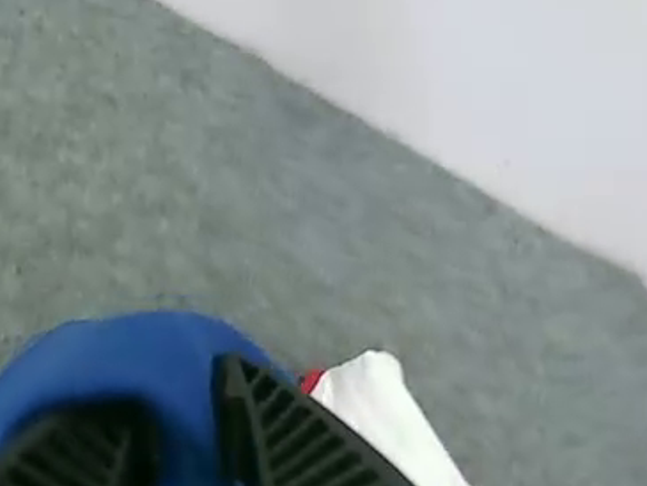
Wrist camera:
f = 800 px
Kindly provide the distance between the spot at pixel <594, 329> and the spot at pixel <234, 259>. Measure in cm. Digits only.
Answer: 30.9
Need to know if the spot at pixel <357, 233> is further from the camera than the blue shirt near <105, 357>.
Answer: Yes.
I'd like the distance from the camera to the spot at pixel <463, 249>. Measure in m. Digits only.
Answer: 0.584
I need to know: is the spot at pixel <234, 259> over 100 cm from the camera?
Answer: No.
